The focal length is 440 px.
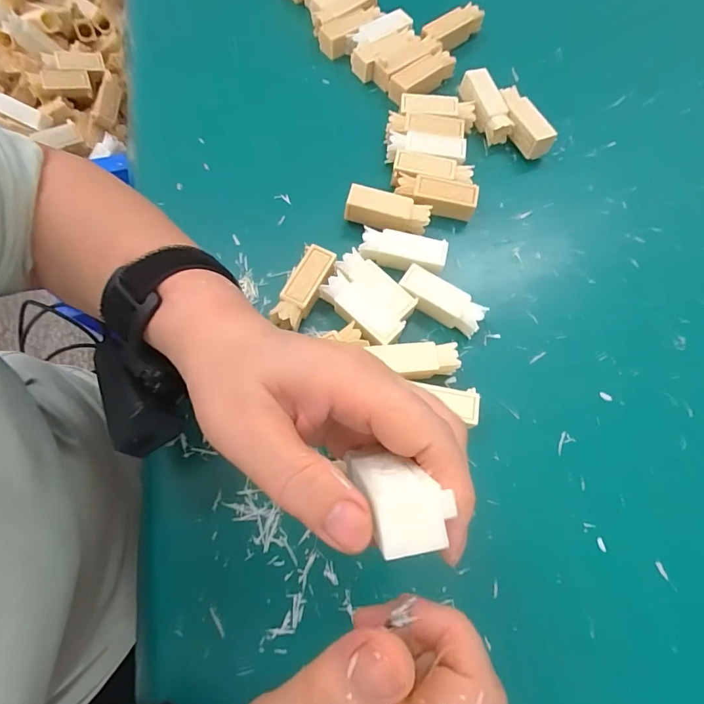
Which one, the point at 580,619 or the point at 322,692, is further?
the point at 580,619

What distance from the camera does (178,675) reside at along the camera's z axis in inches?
9.34

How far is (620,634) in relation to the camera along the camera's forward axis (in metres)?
0.250

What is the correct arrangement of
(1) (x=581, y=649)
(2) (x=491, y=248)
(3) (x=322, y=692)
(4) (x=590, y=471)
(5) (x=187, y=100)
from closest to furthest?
(3) (x=322, y=692) → (1) (x=581, y=649) → (4) (x=590, y=471) → (2) (x=491, y=248) → (5) (x=187, y=100)

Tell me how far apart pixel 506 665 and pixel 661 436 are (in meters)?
0.172

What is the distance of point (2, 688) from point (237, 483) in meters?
0.134

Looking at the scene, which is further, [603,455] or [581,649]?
[603,455]

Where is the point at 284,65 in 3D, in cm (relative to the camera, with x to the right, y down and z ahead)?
(-9.8, -41.3, 62.6)

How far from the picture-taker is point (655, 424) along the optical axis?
0.953ft

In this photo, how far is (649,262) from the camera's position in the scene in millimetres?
333

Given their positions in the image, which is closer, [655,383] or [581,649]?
[581,649]

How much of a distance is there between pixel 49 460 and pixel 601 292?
36.9cm

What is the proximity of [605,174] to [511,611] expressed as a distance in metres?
0.335

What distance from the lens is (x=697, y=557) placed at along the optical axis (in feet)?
0.870

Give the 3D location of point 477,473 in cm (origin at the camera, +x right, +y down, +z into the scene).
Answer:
(7.9, 7.6, 27.5)

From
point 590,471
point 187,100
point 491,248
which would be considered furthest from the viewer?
point 187,100

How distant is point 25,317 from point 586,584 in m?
0.620

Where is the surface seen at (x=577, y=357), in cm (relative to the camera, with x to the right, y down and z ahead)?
(15.7, 0.4, 30.6)

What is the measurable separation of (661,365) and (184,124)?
34.32 inches

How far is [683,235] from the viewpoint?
34.3cm

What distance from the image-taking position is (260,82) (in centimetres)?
67.7

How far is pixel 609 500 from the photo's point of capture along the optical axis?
0.273m

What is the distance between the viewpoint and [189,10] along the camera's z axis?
0.627 metres
